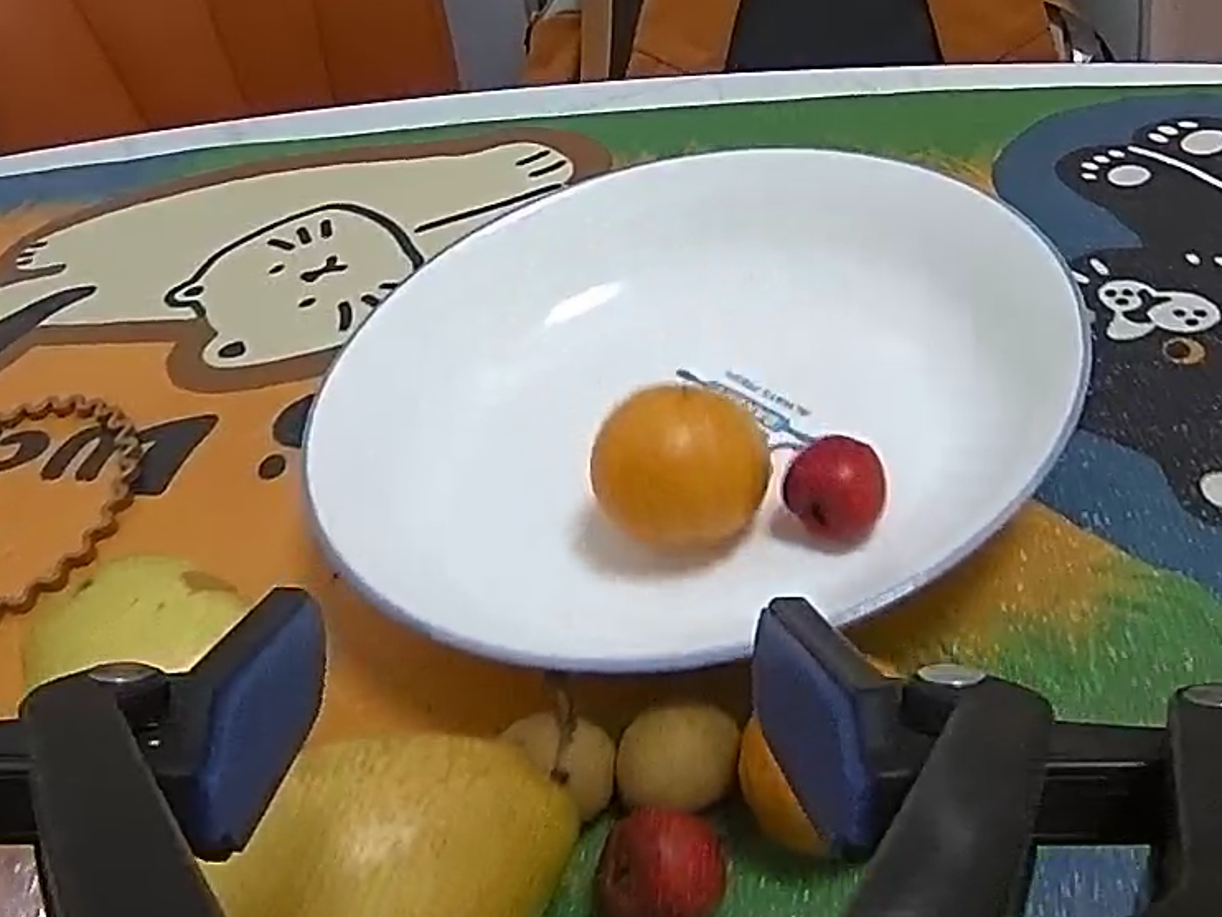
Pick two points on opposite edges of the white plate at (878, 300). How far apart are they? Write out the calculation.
Real size ≈ 20.1 cm
Opposite edges: (315, 529), (1074, 287)
Size in pixels = √((1074 - 315)² + (529 - 287)²) = 797 px
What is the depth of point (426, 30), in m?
1.093
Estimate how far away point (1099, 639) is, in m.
0.252
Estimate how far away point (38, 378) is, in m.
0.482
